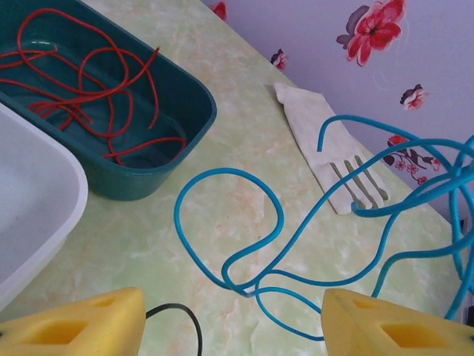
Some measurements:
<question>Determine the left-right offset of the teal bin at 192,118 from the fingertips. (in mm)</question>
<answer>50 mm to the left.</answer>
<question>Forward gap along the gripper's pointing direction between gripper tips and the teal bin at 192,118? (in mm)</question>
<answer>280 mm.</answer>
